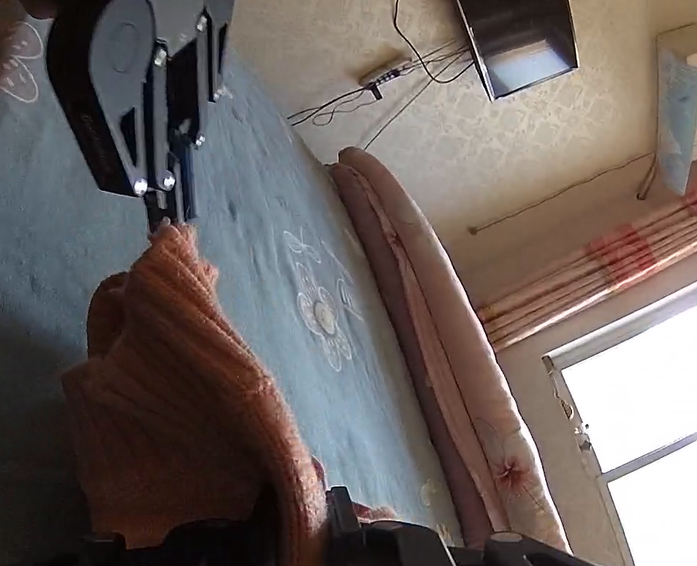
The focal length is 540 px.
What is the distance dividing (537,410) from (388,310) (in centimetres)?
164.5

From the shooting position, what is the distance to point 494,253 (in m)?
3.01

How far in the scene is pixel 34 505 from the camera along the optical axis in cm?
21.4

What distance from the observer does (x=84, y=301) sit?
1.082ft

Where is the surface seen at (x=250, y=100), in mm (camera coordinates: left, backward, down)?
(195, -1079, -385)

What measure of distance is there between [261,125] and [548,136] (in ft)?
6.08

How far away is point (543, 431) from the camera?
256.4 centimetres

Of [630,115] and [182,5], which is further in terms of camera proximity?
[630,115]

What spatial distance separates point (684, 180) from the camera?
249.7cm

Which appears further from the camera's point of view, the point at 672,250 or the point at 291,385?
the point at 672,250

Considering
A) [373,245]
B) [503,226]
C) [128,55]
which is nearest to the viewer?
[128,55]

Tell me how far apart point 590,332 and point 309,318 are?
238.5cm

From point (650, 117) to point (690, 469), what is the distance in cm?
180.5

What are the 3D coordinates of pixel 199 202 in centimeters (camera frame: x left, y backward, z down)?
(16.2, -58.7, -9.2)

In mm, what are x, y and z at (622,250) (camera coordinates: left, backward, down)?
(-1474, -2679, -221)

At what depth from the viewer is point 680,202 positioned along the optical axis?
8.778 feet

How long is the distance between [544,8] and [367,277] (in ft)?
4.38

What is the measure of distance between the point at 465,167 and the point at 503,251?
0.69 m

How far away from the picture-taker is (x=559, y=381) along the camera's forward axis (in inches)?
105.64

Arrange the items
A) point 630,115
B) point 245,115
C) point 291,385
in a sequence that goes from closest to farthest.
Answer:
1. point 291,385
2. point 245,115
3. point 630,115

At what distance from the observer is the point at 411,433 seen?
100.2 centimetres

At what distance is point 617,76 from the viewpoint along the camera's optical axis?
2226 mm

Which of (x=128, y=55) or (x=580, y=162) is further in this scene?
(x=580, y=162)
